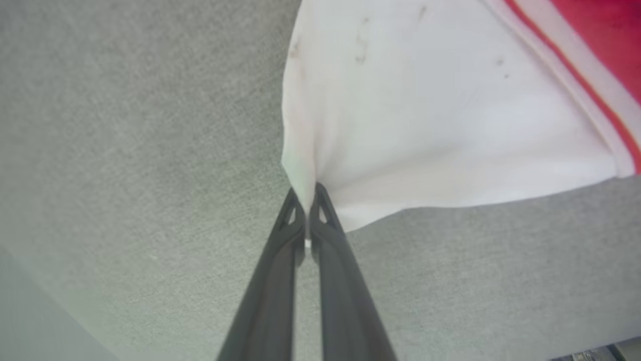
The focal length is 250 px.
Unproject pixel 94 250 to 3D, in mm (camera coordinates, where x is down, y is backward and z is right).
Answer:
(52, -157, -150)

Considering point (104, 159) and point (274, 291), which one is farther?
point (104, 159)

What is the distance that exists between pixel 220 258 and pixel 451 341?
0.503 ft

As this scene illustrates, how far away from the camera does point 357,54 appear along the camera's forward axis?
89 mm

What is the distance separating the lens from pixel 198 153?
0.118 m

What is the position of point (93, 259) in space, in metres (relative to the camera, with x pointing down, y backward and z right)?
(0.060, -0.162, -0.156)

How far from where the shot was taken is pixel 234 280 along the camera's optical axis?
0.146 metres

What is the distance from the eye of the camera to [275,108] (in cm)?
10.5

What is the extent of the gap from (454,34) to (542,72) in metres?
0.035

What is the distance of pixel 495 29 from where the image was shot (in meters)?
0.080

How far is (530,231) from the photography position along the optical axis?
111 millimetres

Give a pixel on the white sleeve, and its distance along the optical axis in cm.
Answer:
(426, 115), 9.3 cm

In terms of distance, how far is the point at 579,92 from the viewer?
8.3cm

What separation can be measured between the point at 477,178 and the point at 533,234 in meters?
0.046

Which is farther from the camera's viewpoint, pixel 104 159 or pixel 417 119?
pixel 104 159

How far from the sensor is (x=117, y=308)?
18.1cm

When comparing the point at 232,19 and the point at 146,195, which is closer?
the point at 232,19

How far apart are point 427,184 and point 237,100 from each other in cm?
9.0
